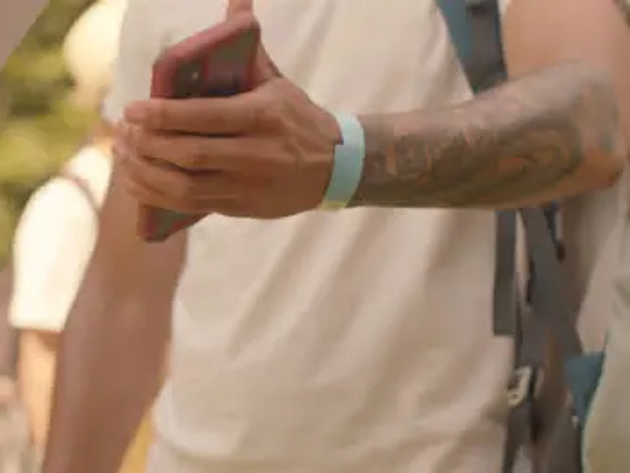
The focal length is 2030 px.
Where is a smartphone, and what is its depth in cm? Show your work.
Location: (201, 77)
Opposite edges: (147, 240), (228, 18)
Apparent size = sqrt((228 - 147)^2 + (240 - 18)^2) = 236 px
Actual size ≈ 15.0 cm
Depth = focal length * actual size / apparent size = 2030 * 15.0 / 236 = 129.0 cm
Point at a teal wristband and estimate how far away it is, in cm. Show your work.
Location: (346, 163)
Opposite edges: (337, 208), (355, 117)
Apparent size = sqrt((355 - 337)^2 + (208 - 117)^2) = 93 px
Actual size ≈ 6.2 cm
Depth = focal length * actual size / apparent size = 2030 * 6.2 / 93 = 135.3 cm
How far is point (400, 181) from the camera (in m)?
1.38
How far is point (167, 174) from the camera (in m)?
1.30
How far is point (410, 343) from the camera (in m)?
1.60
